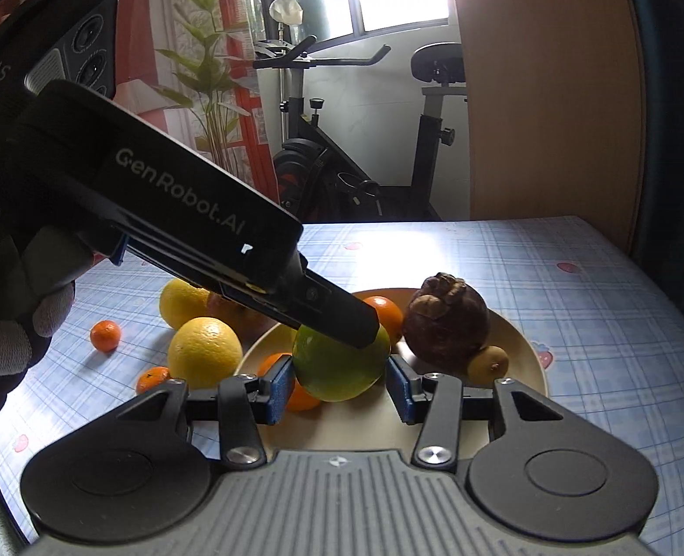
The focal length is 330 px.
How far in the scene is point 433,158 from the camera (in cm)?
93.2

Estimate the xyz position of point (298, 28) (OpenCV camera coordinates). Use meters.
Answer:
(-0.241, -1.405, 1.437)

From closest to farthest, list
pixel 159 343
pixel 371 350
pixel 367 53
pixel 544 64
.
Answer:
pixel 371 350
pixel 159 343
pixel 544 64
pixel 367 53

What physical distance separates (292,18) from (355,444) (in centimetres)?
191.2

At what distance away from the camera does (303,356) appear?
133 mm

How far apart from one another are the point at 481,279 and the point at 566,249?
15.6 centimetres

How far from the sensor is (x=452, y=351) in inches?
7.84

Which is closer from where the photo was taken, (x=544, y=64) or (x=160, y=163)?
(x=160, y=163)

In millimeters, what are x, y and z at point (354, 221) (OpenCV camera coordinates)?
(49, -221, 1269)

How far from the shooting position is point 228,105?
3.441 feet

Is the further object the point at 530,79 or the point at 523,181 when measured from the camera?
the point at 523,181

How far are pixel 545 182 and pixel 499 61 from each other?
222 millimetres

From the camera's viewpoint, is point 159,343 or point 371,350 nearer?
point 371,350

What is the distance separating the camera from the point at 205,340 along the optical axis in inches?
8.41

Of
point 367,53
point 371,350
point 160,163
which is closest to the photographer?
point 160,163

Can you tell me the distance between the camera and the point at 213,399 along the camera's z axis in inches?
3.44

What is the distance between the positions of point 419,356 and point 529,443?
0.504 feet

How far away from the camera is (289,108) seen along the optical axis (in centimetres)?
121.2

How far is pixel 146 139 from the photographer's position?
59 mm

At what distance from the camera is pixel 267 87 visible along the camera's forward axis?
1426 millimetres

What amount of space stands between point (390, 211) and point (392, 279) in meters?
0.795

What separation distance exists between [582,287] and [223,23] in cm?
134.9

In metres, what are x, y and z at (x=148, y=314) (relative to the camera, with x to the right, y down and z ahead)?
(-0.239, 0.044, 0.353)
